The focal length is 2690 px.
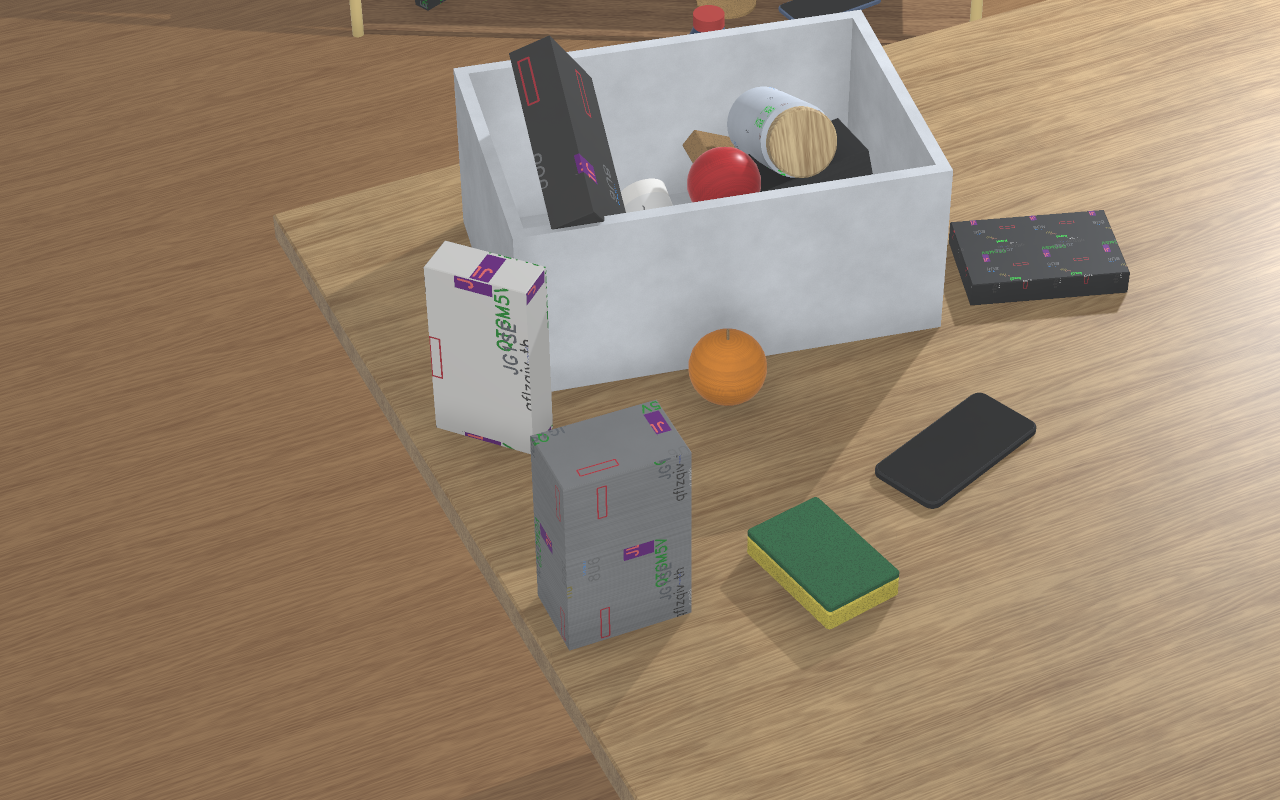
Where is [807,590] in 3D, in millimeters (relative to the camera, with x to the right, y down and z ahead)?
(131, 149, 2103)

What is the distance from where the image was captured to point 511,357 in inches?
86.62

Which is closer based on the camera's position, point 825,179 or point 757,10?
point 825,179

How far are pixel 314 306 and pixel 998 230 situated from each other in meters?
1.210

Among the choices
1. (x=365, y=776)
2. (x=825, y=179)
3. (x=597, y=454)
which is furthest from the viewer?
(x=365, y=776)

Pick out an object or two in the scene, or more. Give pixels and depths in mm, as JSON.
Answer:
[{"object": "sponge", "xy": [822, 562], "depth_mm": 2123}]

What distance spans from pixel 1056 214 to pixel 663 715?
0.699 m

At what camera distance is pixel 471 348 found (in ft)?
7.260

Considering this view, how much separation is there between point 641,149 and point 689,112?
0.186 feet

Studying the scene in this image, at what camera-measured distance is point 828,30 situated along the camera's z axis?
2.460m

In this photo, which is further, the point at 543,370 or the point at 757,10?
the point at 757,10

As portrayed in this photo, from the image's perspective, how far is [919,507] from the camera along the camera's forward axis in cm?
220.8

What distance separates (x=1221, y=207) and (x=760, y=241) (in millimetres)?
506

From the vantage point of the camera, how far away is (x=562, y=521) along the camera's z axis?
2.003 meters

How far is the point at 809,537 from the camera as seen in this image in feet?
7.037

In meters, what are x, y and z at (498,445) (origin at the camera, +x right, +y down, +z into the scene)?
(-0.119, 0.038, 2.272)

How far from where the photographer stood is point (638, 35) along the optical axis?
12.676ft

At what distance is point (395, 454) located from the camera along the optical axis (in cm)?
319.5
